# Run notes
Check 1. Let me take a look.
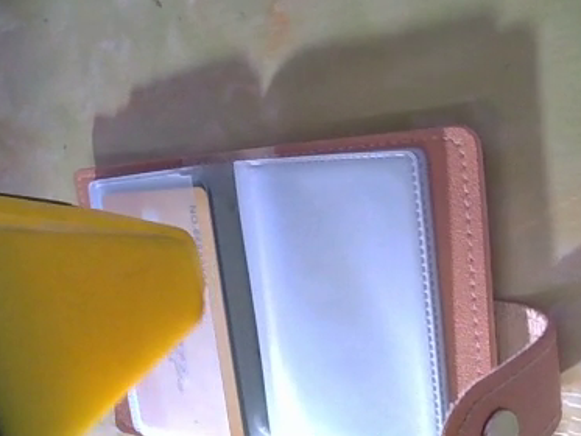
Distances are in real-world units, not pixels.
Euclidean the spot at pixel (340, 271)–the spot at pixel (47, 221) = 8 centimetres
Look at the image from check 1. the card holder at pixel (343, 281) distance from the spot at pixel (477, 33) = 7 centimetres
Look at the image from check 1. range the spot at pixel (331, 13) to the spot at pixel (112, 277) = 10 centimetres
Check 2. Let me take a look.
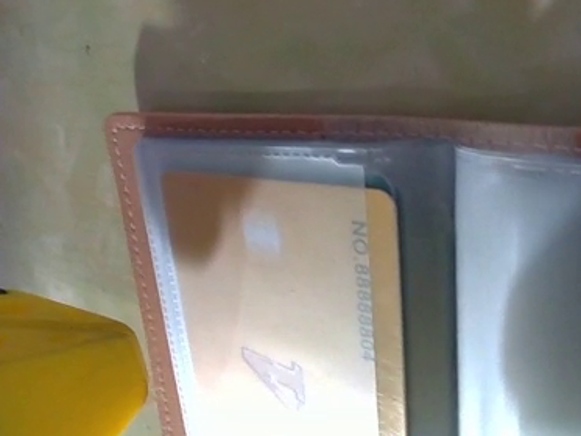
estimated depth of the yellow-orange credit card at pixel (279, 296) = 11 centimetres
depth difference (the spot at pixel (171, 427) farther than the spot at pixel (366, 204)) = 7 centimetres
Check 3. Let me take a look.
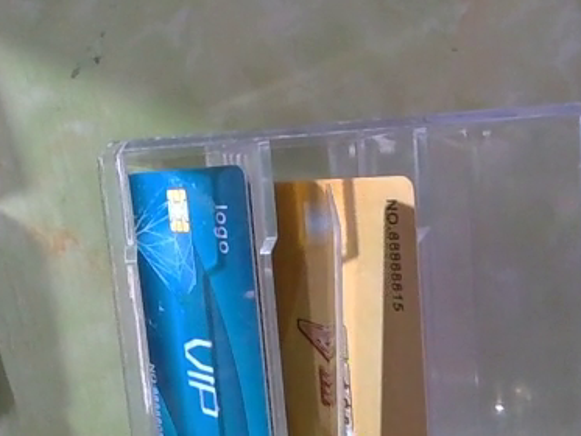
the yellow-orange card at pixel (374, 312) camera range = 14 centimetres
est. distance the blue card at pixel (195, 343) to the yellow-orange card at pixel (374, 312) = 5 centimetres
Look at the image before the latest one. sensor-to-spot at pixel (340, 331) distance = 11 centimetres
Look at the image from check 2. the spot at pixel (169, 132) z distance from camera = 13 centimetres
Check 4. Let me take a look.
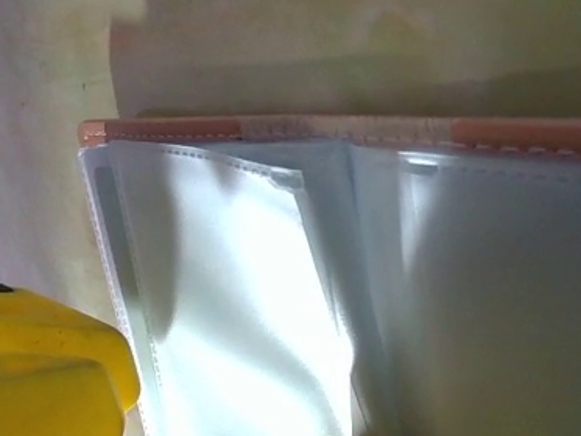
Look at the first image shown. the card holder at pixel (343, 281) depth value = 15 centimetres
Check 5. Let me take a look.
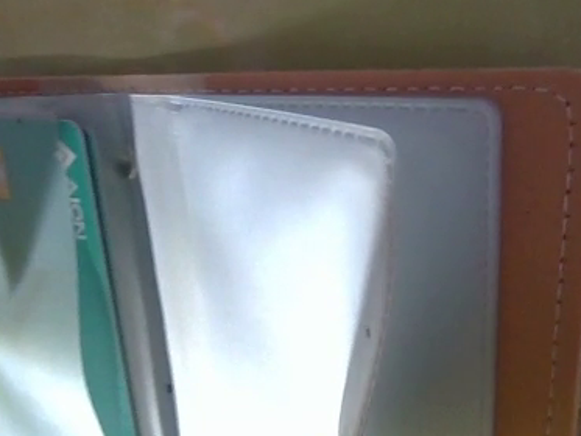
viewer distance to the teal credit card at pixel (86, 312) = 12 centimetres
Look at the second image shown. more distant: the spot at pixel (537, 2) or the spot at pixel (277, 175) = The spot at pixel (277, 175)
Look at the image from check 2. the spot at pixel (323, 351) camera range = 11 centimetres
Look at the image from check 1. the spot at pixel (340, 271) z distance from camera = 15 centimetres
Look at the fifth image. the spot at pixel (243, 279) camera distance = 10 centimetres
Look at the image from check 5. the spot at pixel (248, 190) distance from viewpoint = 10 centimetres
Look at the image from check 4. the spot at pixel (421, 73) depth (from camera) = 7 centimetres
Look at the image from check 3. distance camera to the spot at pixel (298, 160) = 18 centimetres
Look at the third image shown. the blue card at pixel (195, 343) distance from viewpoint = 16 centimetres
